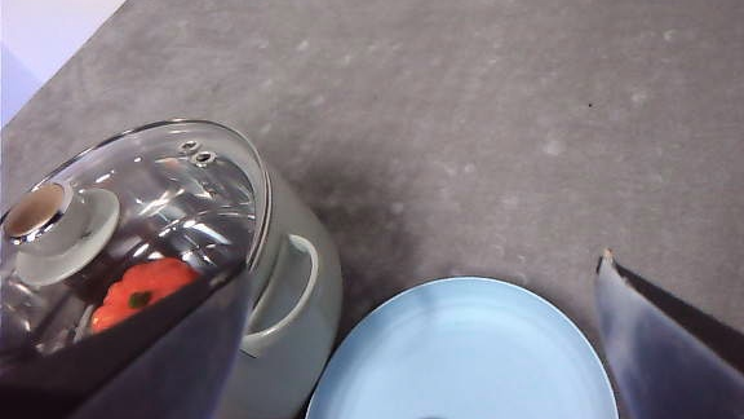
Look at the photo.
[request] Which side of the image centre is crowded by the lid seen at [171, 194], right or left?
[reply] left
[request] From the camera's view, is it false that the lid is to the left of the gripper?
[reply] no
